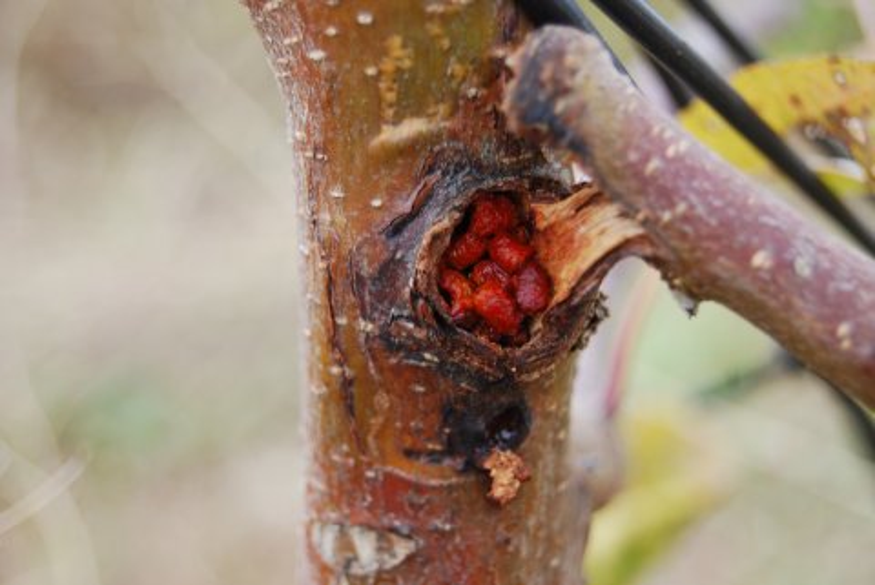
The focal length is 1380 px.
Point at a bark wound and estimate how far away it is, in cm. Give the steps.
Position in the image: (465, 352)
Opposite edges: (451, 465), (516, 159)
Size in pixels = √((516 − 451)² + (465 − 159)²) = 313 px
Physical size ≈ 3.4 cm
Distance = focal length × physical size / size in pixels = 1380 × 3.4 / 313 = 15.0 cm
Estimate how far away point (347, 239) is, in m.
0.154
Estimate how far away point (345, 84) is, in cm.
14.9
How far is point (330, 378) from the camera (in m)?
0.165
